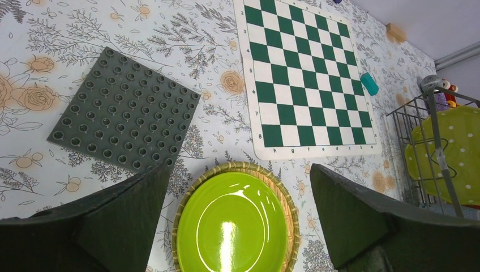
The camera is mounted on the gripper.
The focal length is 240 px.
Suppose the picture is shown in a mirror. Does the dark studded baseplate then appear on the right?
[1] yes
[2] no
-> 1
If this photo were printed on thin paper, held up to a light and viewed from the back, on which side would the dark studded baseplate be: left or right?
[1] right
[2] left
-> 1
